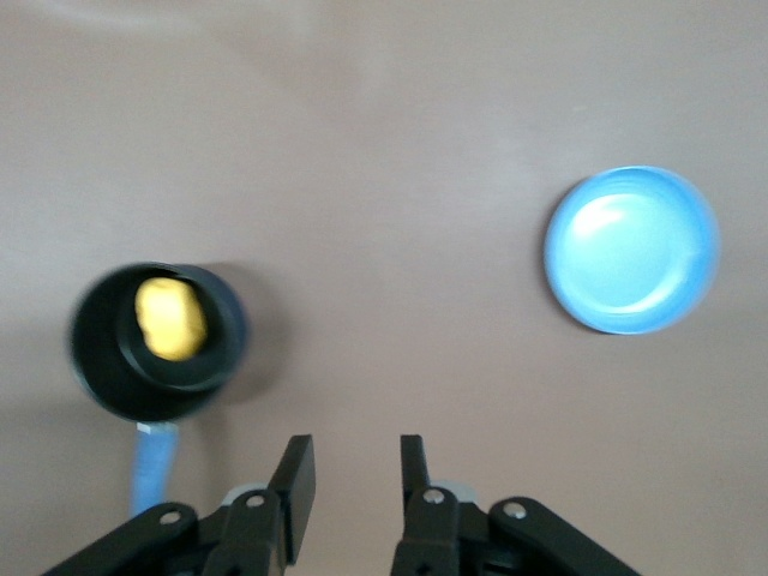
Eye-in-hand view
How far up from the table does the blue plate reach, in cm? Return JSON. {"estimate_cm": 1.8}
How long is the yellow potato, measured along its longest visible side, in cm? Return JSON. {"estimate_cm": 9.7}
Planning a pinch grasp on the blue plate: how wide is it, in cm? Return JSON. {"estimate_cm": 20.6}
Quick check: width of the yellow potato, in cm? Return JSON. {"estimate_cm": 6.7}
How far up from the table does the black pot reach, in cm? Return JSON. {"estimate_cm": 8.6}
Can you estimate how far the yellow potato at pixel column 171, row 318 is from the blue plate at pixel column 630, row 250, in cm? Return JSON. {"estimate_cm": 53.8}
